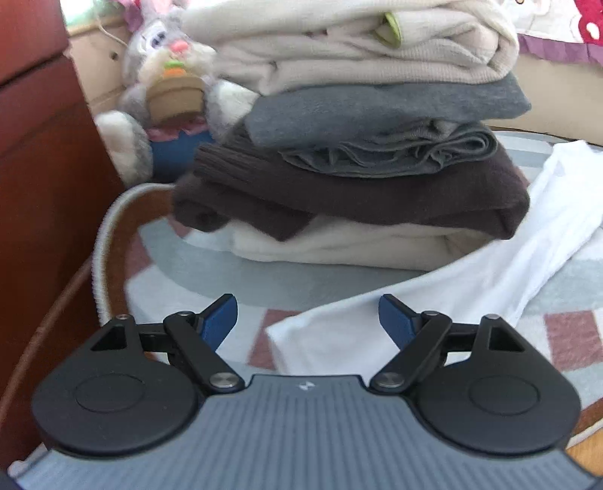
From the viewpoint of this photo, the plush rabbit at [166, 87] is 34.9 cm away.
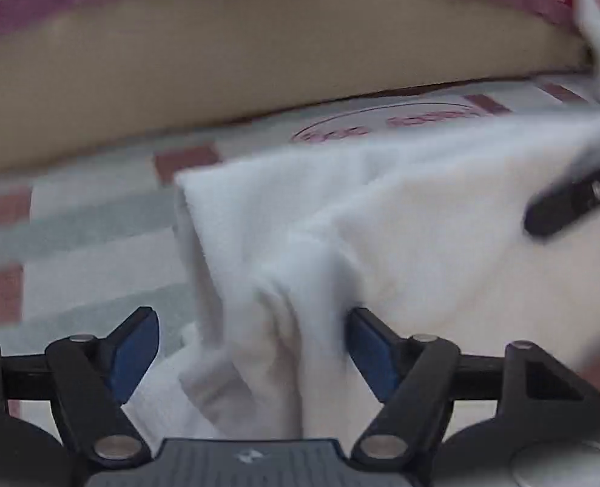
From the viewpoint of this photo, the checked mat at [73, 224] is 36.3 cm away.
